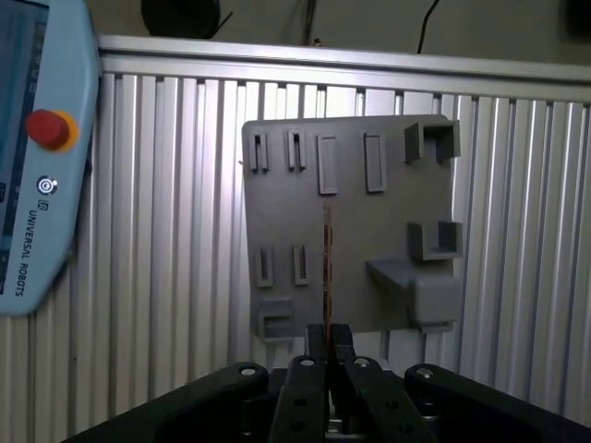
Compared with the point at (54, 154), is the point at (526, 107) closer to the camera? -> no
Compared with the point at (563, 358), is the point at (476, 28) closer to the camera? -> no
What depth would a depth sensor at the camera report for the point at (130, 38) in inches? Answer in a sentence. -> I'd say 13.7 inches.
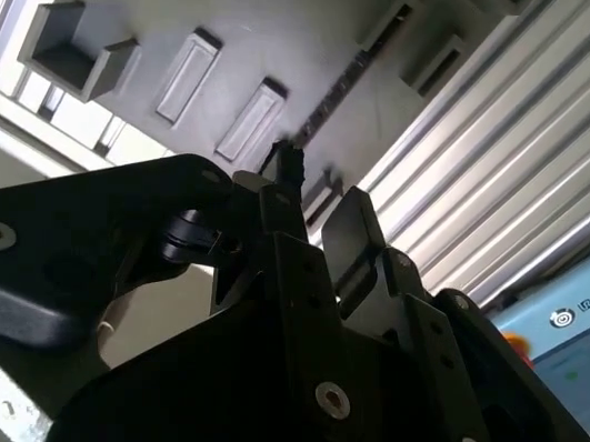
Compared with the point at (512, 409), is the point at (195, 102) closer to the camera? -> no
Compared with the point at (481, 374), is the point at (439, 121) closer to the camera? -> no
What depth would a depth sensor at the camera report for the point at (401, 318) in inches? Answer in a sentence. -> I'd say 3.7 inches.
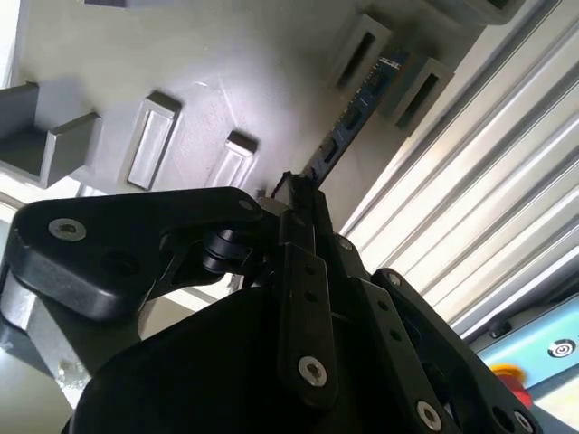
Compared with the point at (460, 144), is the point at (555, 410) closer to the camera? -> no
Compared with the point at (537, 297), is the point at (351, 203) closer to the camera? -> yes
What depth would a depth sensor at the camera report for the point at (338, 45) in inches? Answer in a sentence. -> I'd say 7.1 inches.
